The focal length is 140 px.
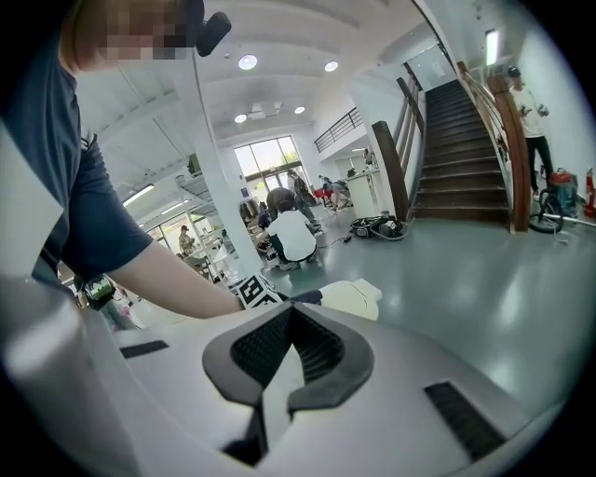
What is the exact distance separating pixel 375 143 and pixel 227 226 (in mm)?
2166

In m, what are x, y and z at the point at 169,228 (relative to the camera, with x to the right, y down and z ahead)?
(-5.983, -0.281, 5.339)

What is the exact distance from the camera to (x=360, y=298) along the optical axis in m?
0.400

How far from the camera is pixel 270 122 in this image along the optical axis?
5.686m

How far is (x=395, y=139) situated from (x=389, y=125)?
237mm

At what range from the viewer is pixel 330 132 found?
605.2 cm

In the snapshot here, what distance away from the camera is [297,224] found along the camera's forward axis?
5.005ft

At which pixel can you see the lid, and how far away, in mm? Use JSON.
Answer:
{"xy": [356, 299], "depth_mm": 405}

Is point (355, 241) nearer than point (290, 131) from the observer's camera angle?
Yes

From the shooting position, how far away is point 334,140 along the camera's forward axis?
19.862 feet

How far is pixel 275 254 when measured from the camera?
172.1 centimetres

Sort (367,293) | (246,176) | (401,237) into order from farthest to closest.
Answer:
(246,176)
(401,237)
(367,293)

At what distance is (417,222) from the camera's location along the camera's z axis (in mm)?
1429

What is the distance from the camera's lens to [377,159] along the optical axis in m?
1.522

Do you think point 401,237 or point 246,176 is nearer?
point 401,237

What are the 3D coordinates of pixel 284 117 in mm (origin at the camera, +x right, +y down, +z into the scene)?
(-577, -5802, 5840)

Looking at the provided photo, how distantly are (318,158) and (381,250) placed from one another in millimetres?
7421

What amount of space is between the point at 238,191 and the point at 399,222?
21.631ft
